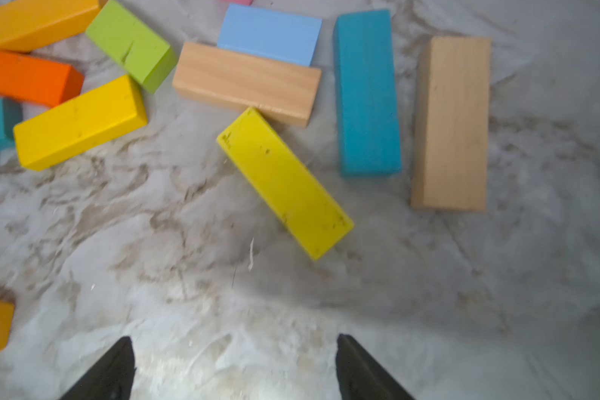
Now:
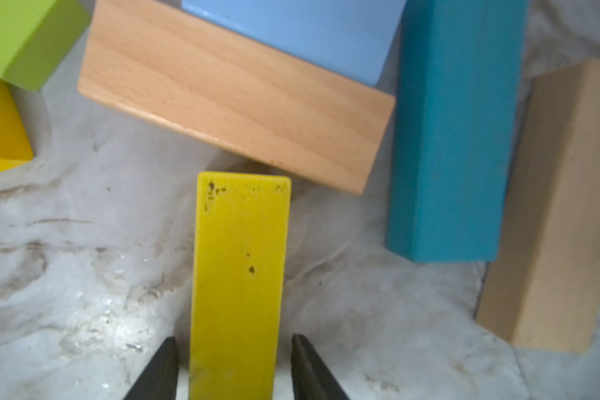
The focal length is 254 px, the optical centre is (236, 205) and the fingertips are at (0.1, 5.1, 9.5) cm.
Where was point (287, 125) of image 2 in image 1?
[267, 88]
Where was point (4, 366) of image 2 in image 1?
[120, 235]
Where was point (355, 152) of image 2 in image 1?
[302, 96]
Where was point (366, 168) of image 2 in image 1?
[308, 103]
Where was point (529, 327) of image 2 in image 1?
[434, 192]
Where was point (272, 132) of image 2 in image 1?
[260, 92]
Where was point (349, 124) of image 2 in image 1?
[297, 84]
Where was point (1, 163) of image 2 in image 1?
[137, 120]
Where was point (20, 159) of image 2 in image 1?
[144, 120]
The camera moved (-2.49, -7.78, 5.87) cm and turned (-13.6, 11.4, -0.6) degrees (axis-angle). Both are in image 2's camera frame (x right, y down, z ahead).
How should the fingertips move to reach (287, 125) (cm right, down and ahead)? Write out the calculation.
Match in image 1: (267, 88)
Lens distortion: small, but non-square pixels can throw off triangulation
Depth ≈ 7.5 cm
Right of the camera ≈ 1.5 cm
Down from the camera ≈ -2.2 cm
From the fingertips = (right, down, depth) - fingertips = (1.5, -2.2, 7.5) - (0.1, 5.1, 9.5) = (1.4, -7.3, -2.0) cm
Would closing now pinch that exact spot? no
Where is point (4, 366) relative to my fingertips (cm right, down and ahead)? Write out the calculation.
Match in image 1: (120, 235)
Lens distortion: small
Without the rotation = (120, 235) rotated by (13.6, -11.4, 0.6) degrees = (52, 173)
Shift in y = 173 - 366 = -193 px
Pixels from centre = 173 - 205 = -32 px
Depth = (focal length * move down - pixels from centre * move ahead) / shift = (254 * (-7.78) - (-32) * 5.87) / (-193) = (-1976.12 - (-187.84)) / (-193) = -1788.28 / (-193) = 9.3 cm
Right of the camera ≈ -8.5 cm
Down from the camera ≈ 5.5 cm
From the fingertips = (right, down, depth) - fingertips = (-8.5, 5.5, 9.3) - (0.1, 5.1, 9.5) = (-8.6, 0.4, -0.2) cm
Would closing now pinch that exact spot? no
